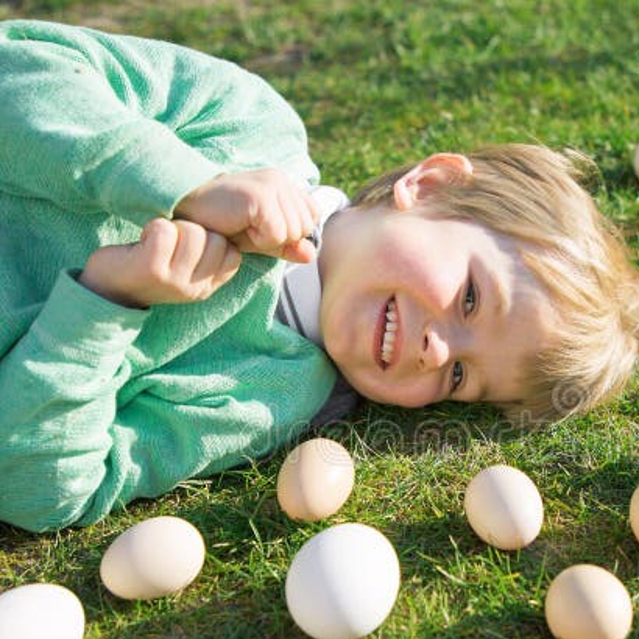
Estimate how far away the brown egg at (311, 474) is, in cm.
77.4
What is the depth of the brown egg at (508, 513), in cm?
75.3
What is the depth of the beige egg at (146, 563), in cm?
72.2
